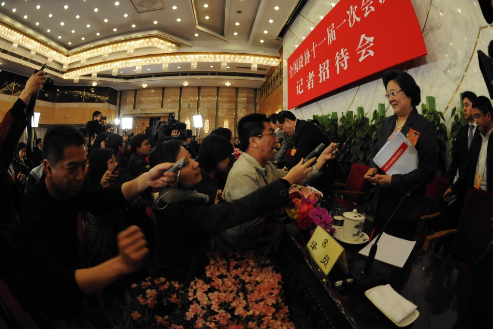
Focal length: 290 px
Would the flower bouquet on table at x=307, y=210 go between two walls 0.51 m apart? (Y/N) Y
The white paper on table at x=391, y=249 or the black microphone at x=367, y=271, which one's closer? the black microphone
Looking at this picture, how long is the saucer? approx. 0.15 m
